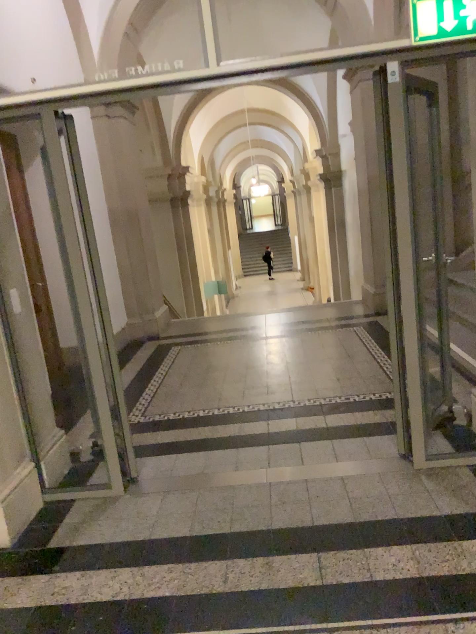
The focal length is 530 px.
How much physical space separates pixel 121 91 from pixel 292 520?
226 cm

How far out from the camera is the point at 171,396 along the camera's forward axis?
4.45m

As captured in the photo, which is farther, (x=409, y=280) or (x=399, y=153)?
(x=409, y=280)

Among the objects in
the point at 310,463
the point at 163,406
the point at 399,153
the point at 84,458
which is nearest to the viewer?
the point at 399,153

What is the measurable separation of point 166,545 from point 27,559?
0.67 meters

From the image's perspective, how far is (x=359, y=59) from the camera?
2.50 meters

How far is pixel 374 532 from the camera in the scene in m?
2.38

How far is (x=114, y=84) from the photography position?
8.49 ft

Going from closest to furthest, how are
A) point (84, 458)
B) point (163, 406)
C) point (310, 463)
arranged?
1. point (310, 463)
2. point (84, 458)
3. point (163, 406)

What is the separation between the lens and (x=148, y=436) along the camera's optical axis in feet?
12.1

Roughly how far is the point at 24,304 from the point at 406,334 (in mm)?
2201

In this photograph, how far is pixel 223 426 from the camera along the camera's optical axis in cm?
379

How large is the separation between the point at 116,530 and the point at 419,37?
9.10 feet

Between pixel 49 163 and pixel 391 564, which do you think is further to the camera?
pixel 49 163

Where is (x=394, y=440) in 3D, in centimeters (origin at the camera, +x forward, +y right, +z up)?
(317, 95, -79)

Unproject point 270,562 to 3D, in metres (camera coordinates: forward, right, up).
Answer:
(2.28, 0.14, -1.09)

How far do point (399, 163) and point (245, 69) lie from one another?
875 mm

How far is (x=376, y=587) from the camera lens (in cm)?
206

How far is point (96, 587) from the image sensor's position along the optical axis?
88.7 inches

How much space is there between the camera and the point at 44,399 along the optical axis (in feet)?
10.8

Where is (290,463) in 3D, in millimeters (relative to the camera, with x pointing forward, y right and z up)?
(3135, 316, -912)

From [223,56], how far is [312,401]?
2506 millimetres

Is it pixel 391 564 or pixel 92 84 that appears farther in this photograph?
pixel 92 84
